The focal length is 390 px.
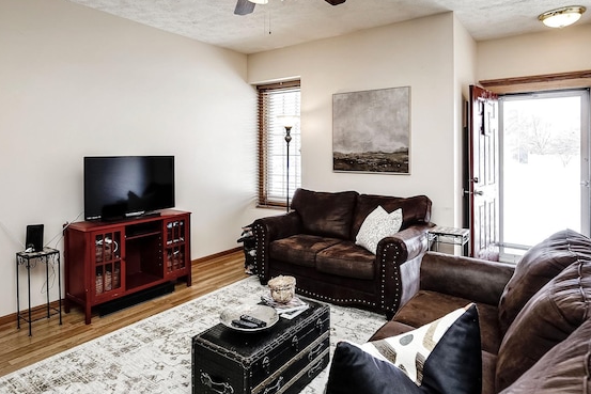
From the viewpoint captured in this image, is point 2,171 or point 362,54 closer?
point 2,171

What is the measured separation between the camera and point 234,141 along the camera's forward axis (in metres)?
5.38

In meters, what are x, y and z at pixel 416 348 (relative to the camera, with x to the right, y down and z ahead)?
(0.30, 0.37, 0.97)

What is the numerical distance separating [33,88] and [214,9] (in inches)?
70.6

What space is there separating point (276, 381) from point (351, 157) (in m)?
3.08

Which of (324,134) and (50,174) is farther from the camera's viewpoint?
(324,134)

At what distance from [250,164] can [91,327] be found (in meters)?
3.13

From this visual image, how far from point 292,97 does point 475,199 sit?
2.73 metres

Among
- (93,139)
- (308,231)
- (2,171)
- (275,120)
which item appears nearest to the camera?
(2,171)

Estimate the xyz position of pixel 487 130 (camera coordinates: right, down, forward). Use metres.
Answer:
(2.18, -0.75, 4.43)

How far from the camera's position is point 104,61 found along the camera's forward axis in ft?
12.4

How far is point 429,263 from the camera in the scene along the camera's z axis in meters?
2.58

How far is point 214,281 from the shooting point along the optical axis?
4.29 m

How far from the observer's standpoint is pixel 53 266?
3.48 m

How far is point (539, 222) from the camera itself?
16.0ft

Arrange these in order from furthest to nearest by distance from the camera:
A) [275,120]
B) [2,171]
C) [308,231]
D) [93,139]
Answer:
[275,120], [308,231], [93,139], [2,171]

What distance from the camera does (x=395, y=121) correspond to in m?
4.30

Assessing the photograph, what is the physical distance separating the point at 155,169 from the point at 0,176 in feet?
4.31

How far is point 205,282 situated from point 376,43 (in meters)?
3.31

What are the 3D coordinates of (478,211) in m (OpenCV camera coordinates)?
(1.99, 0.16, 4.28)

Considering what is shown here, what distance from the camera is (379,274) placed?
325 centimetres

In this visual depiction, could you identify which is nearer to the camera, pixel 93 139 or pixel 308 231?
pixel 93 139

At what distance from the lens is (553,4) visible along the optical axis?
3.69m
